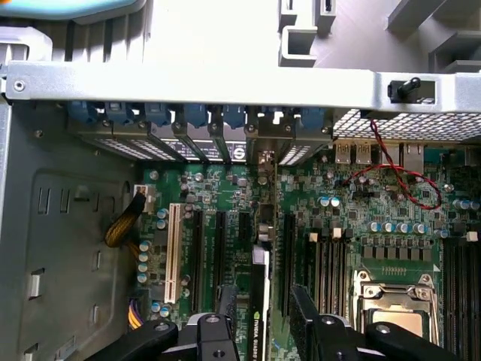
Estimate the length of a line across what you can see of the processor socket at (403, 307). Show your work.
Actual size ≈ 7.4 cm
Endpoints: (352, 304), (436, 310)
Size in pixels = √((436 − 352)² + (310 − 304)²) = 84 px
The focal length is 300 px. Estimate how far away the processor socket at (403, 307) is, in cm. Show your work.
Depth = focal length × actual size / size in pixels = 300 × 7.4 / 84 = 26.4 cm
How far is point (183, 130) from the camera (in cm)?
16.7
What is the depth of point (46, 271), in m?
0.16
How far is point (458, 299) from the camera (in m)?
0.26
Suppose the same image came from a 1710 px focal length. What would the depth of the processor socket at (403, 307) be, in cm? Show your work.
Depth = focal length × actual size / size in pixels = 1710 × 7.4 / 84 = 150.6 cm
